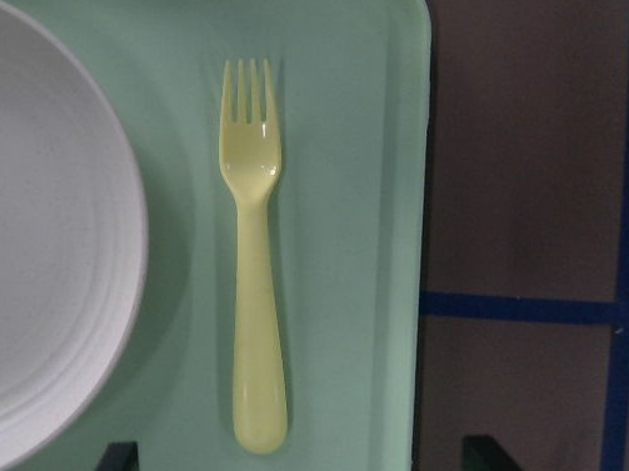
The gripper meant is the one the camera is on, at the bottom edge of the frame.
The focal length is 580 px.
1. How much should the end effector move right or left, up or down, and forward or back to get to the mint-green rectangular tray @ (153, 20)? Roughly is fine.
left 6 centimeters, up 14 centimeters, forward 10 centimeters
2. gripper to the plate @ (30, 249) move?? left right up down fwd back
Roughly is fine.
left 11 centimeters, up 5 centimeters, forward 8 centimeters
